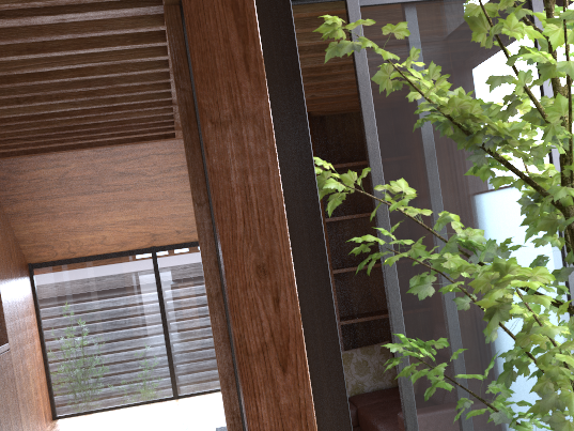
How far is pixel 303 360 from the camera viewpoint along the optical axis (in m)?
1.39

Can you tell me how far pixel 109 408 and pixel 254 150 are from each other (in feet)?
28.3

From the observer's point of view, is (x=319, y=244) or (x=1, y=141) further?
(x=1, y=141)

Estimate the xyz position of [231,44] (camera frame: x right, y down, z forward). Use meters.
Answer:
(-0.08, -0.25, 1.40)

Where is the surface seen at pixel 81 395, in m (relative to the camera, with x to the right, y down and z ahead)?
(-2.03, 1.79, 9.62)

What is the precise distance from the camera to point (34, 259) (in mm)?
9559

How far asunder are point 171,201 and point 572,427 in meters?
7.06

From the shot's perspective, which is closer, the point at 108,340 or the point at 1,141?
the point at 1,141

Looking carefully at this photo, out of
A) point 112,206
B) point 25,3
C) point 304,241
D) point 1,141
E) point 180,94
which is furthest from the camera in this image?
point 112,206

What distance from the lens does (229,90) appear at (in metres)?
1.40

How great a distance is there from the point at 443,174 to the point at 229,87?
230 cm

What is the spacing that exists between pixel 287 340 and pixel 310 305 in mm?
85

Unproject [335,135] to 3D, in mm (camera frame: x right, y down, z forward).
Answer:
(374, -615, 7356)

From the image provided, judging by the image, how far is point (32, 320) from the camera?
9328 mm

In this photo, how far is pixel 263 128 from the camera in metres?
1.40

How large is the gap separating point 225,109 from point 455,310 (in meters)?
2.36

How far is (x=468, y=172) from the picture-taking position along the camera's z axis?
8.97 ft

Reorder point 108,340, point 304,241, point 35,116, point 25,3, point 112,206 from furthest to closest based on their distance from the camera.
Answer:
point 108,340 > point 112,206 > point 35,116 > point 25,3 > point 304,241

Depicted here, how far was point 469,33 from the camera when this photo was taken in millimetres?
3632

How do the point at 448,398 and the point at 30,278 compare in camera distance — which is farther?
the point at 30,278

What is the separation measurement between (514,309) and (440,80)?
798 millimetres

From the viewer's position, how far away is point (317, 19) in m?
4.14

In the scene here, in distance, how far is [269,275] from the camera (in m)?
1.40
